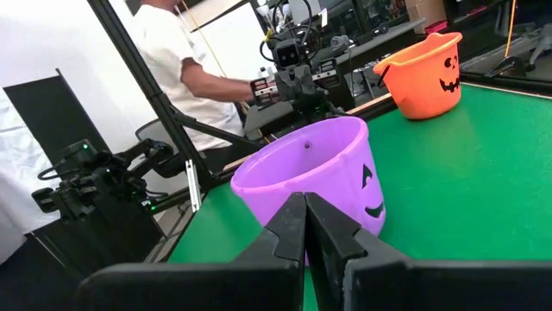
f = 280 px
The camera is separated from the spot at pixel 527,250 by 24.7 cm.
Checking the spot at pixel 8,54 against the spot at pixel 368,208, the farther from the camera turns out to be the spot at pixel 8,54.
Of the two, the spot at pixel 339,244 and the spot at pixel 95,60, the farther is the spot at pixel 95,60.
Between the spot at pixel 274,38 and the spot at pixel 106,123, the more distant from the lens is the spot at pixel 106,123.
